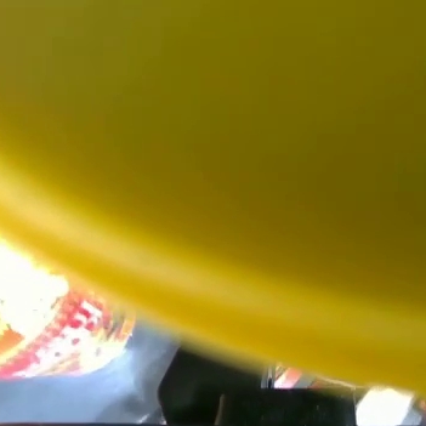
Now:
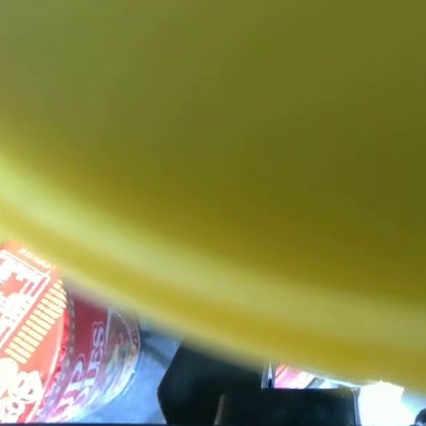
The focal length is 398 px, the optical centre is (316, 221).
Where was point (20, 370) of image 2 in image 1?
[51, 275]
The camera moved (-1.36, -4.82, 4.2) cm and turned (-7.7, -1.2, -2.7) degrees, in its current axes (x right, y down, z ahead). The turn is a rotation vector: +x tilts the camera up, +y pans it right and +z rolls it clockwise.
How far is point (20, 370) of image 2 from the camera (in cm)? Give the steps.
In image 1: (51, 275)
Lens distortion: too large to triangulate
Depth ≈ 11.5 cm
